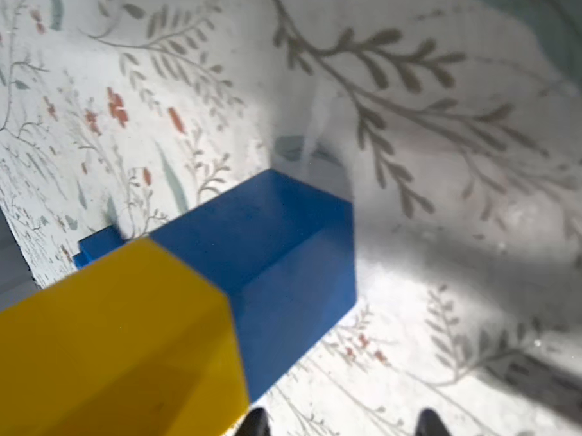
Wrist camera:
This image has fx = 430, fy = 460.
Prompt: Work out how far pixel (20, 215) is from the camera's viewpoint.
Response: 49.9 centimeters, roughly.

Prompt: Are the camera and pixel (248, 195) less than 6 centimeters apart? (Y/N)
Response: N

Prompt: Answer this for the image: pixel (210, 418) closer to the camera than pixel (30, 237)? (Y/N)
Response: Y

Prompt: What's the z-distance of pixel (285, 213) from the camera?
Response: The depth is 10.8 centimeters.

